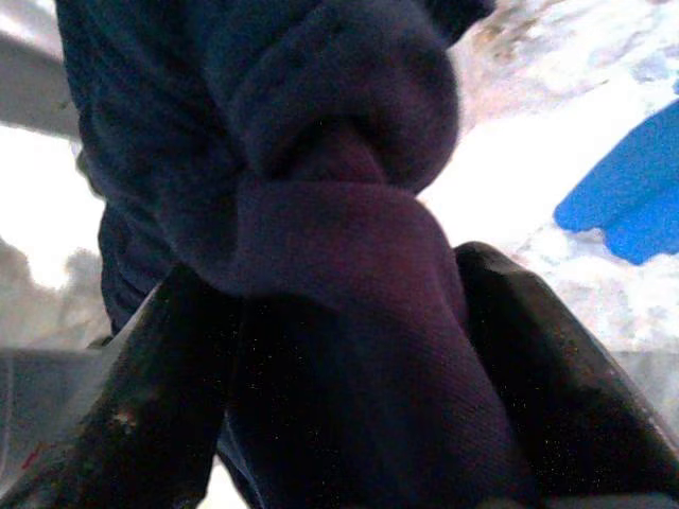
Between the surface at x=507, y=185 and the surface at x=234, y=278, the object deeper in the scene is the surface at x=507, y=185.
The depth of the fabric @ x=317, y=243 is 5.8 cm.
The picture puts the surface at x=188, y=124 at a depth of 8.0 cm.
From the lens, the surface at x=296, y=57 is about 5.9 cm away.
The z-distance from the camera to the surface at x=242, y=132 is 6.4 cm.
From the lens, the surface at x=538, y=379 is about 6.1 cm away.
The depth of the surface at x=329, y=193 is 5.8 cm.
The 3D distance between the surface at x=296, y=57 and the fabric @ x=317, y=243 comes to 2.6 cm.
